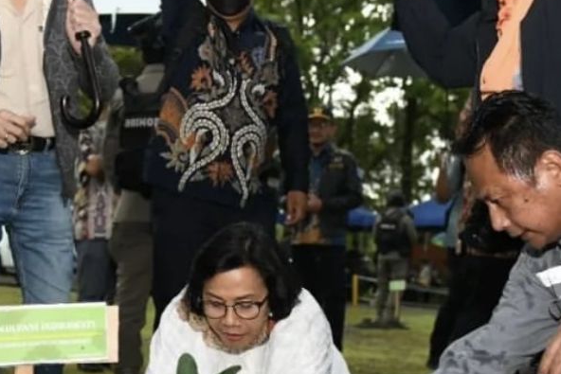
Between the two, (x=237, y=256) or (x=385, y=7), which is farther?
(x=385, y=7)

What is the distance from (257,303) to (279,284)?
0.35 ft

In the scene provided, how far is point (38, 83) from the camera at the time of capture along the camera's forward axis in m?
4.24

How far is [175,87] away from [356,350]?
582 centimetres

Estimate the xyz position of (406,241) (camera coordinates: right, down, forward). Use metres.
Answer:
(1.49, 0.65, 15.18)

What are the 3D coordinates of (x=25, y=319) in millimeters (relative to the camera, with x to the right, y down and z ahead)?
(-610, 318, 3120)

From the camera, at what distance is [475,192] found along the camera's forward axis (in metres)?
3.34

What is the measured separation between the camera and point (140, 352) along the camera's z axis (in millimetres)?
6340

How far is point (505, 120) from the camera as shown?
2969 mm

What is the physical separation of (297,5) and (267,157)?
20.7m

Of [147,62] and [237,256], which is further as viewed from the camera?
[147,62]

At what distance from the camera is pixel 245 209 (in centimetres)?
475

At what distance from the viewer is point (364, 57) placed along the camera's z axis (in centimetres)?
1020

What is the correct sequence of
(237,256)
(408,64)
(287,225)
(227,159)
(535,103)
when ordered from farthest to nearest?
1. (408,64)
2. (287,225)
3. (227,159)
4. (237,256)
5. (535,103)

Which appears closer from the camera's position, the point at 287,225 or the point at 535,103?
the point at 535,103

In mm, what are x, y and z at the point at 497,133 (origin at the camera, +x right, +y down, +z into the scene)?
(504, -125, 2958)

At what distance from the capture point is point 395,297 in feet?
45.1

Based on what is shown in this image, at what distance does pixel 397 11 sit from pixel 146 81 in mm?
2458

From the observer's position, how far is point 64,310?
124 inches

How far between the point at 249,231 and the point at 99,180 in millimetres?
4164

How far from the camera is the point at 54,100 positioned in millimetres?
4222

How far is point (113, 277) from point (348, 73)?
655 inches

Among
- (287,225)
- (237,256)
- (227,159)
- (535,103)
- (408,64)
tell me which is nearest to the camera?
(535,103)
